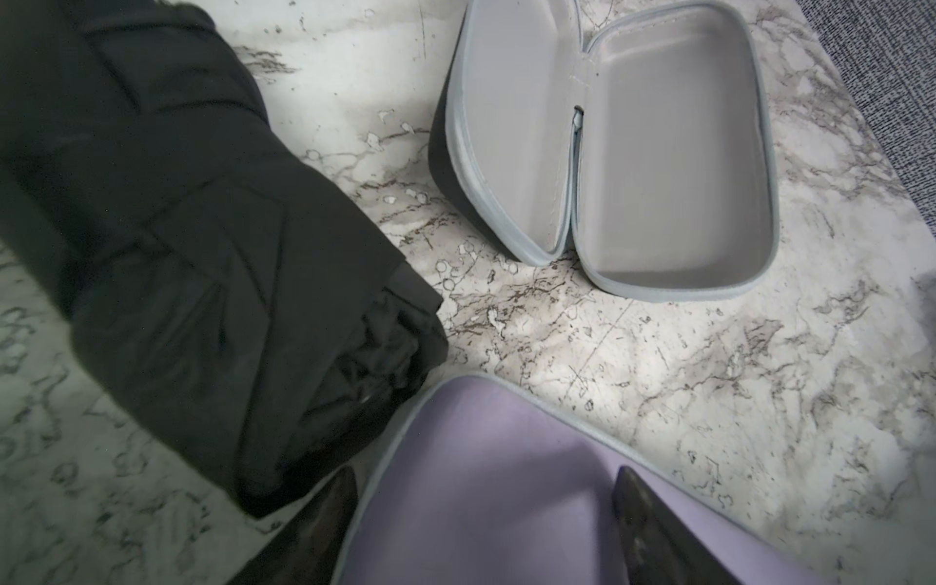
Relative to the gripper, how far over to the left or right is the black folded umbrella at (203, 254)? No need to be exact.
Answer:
Left 6 cm.
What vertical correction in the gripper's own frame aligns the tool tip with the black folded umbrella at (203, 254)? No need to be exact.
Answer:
Up 6 cm.
